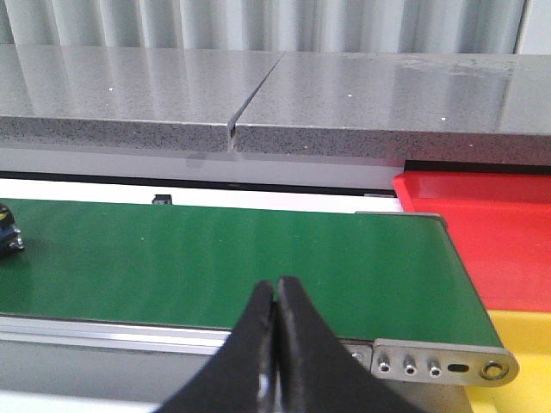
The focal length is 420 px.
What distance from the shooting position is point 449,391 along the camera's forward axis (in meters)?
0.26

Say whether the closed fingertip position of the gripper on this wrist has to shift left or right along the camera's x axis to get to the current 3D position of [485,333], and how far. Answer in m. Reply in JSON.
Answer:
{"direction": "right", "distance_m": 0.124}

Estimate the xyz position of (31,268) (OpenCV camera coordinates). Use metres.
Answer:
(-0.176, 0.053, 0.312)

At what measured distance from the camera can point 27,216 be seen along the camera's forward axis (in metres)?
0.38

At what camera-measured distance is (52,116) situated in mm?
554

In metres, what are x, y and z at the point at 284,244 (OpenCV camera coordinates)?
(0.009, 0.038, 0.337)

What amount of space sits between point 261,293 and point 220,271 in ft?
0.68

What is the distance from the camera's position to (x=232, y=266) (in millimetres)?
314

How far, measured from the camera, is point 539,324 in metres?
0.32

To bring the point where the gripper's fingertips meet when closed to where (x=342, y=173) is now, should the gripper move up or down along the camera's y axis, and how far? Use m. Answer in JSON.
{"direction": "up", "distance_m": 0.063}

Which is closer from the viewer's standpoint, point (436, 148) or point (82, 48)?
point (436, 148)

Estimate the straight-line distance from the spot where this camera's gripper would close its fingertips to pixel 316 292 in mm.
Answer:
176

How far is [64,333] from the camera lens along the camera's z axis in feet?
0.88

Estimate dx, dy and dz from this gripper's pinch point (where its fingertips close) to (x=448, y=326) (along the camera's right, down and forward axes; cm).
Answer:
(10.4, 4.7, 14.3)

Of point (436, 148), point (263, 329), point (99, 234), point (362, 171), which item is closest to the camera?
point (263, 329)

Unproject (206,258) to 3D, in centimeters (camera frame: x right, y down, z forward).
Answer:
(-5.0, 4.7, 32.1)

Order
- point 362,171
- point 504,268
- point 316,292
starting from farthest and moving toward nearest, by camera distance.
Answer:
point 362,171 > point 504,268 > point 316,292

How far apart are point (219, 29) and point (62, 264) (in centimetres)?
90.5

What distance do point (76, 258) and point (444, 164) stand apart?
1.410 ft

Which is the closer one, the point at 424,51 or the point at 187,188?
the point at 187,188

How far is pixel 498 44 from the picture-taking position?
1012 millimetres

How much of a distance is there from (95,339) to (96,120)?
0.35m

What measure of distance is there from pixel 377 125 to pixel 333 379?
0.49 m

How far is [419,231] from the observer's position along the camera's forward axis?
1.166 ft

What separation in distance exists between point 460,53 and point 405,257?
856 mm

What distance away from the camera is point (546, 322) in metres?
0.32
